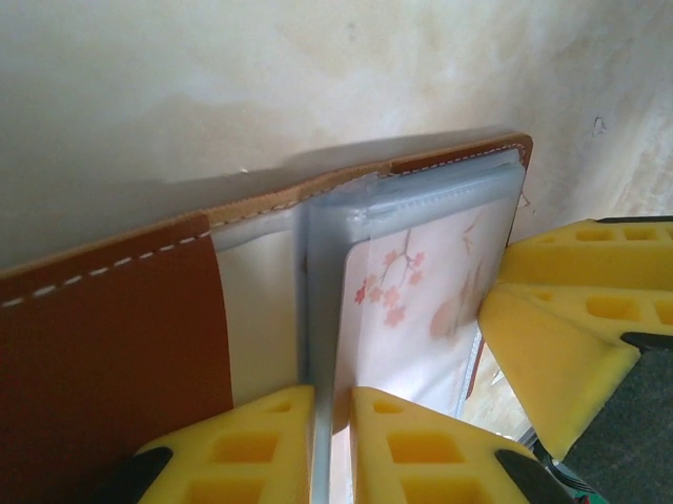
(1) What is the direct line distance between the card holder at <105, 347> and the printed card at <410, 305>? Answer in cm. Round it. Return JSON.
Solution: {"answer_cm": 6}
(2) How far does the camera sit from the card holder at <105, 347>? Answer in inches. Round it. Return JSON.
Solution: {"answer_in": 2}
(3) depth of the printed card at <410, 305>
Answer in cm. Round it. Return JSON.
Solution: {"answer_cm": 9}
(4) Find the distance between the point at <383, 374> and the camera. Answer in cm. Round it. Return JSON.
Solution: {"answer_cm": 10}
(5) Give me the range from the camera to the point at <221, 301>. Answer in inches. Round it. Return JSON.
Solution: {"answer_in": 3}
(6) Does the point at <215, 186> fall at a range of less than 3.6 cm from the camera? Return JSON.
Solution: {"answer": false}
